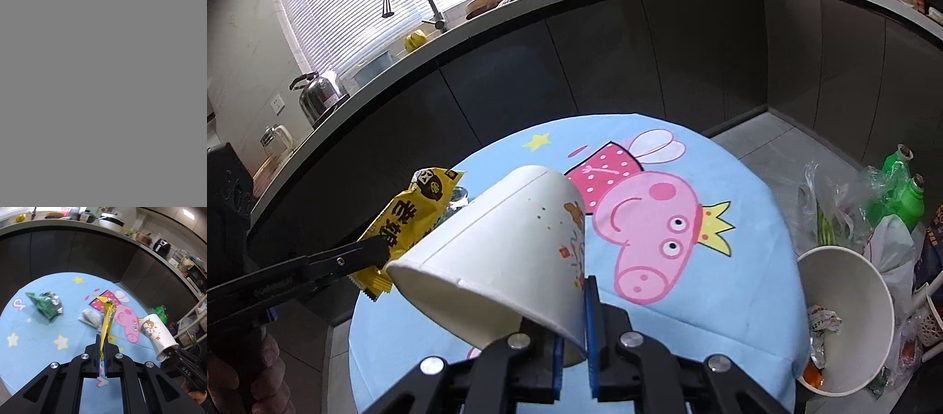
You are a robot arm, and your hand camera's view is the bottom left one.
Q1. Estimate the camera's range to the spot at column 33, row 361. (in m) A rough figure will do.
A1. Close to 0.16 m.

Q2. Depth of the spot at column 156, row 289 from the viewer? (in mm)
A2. Approximately 1257 mm.

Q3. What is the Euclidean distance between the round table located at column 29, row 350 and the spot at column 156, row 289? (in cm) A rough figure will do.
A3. Roughly 150 cm.

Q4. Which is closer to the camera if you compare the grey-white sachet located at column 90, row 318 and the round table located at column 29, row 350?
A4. The nearer one is the round table.

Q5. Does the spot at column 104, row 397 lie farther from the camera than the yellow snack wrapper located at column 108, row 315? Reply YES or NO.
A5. YES

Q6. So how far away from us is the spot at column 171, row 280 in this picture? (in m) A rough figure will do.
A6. Estimated at 1.04 m.

